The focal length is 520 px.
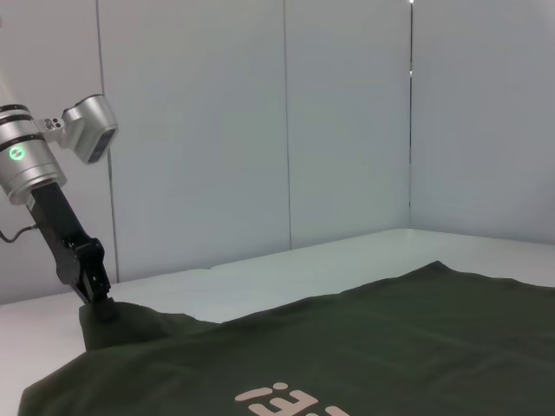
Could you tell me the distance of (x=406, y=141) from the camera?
133.7 centimetres

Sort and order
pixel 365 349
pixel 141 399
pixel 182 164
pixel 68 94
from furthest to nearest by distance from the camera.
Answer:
1. pixel 182 164
2. pixel 68 94
3. pixel 365 349
4. pixel 141 399

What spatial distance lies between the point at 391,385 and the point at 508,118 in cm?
83.0

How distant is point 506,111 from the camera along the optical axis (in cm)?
112.1

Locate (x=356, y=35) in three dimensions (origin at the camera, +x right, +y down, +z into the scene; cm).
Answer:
(16.9, -39.6, 120.5)

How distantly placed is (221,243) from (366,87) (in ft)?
1.70

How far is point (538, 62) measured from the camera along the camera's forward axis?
1054 mm

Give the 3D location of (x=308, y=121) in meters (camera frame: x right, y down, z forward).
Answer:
(0.056, -0.192, 1.150)

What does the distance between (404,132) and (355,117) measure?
0.563 feet

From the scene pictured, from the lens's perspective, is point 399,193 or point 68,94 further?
point 399,193

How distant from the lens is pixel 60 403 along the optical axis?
0.44 meters

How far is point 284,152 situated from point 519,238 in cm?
53.4

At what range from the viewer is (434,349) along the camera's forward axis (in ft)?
1.79

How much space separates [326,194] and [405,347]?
0.67 metres

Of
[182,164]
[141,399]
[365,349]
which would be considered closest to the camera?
[141,399]

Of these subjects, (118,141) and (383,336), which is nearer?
(383,336)

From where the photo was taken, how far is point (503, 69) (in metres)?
1.12

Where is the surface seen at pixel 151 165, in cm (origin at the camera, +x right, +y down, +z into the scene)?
(-23.5, -7.8, 94.2)

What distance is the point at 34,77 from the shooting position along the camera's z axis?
32.17 inches

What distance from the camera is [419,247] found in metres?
1.11

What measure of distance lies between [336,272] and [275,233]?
246 mm

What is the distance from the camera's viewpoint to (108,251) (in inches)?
35.64

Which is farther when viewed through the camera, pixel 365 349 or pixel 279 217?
pixel 279 217
